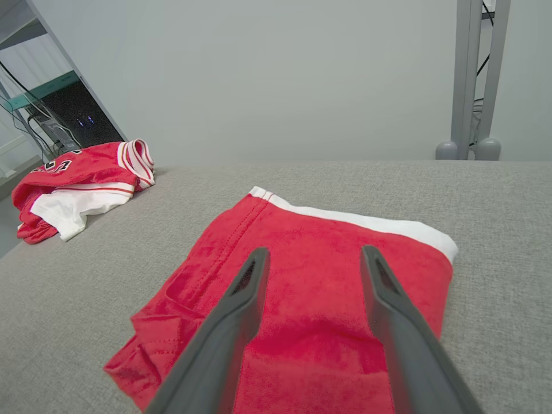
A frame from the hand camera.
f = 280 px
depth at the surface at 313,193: 0.300 meters
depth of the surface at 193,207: 0.356 meters
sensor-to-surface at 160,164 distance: 1.033 meters
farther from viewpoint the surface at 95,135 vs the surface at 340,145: the surface at 95,135
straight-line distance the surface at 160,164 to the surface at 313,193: 0.859 meters
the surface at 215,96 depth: 0.732 meters
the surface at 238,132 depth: 0.773 meters
